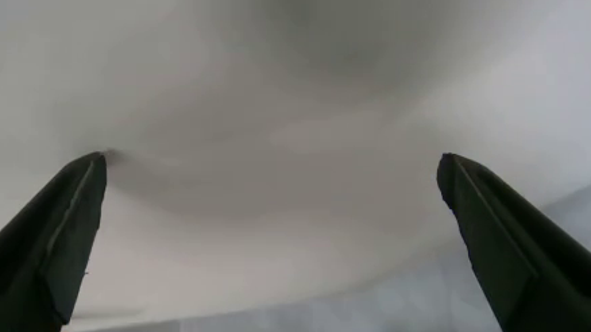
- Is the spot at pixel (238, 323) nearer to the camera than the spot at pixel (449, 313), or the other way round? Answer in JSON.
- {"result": "spot at pixel (449, 313)"}
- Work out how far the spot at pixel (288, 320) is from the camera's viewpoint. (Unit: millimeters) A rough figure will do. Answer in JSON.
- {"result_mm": 836}
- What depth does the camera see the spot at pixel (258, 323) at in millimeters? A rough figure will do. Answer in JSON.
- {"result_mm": 866}
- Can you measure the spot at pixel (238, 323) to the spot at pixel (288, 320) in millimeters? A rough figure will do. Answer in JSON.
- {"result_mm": 118}
